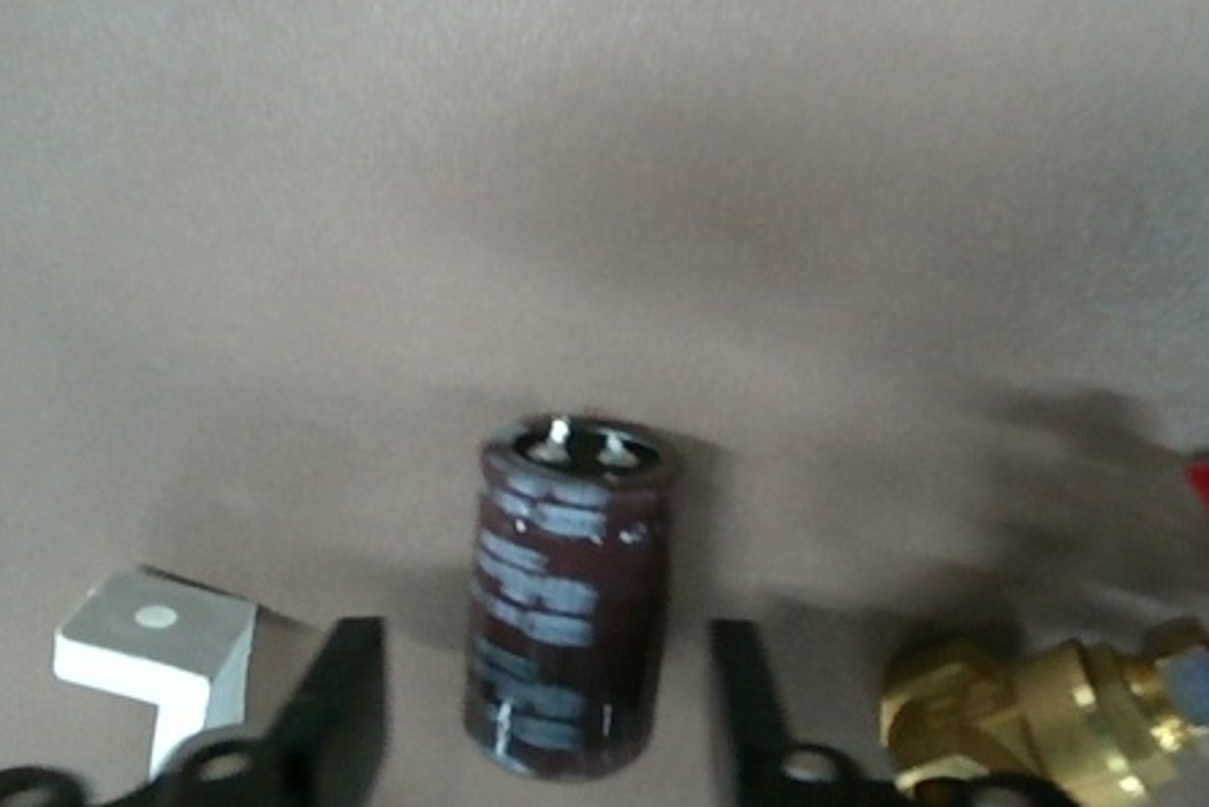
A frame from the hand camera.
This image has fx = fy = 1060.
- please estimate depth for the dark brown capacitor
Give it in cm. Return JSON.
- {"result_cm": 14.5}
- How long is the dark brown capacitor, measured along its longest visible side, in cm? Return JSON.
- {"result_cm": 5.3}
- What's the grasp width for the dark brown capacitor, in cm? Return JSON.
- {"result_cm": 2.8}
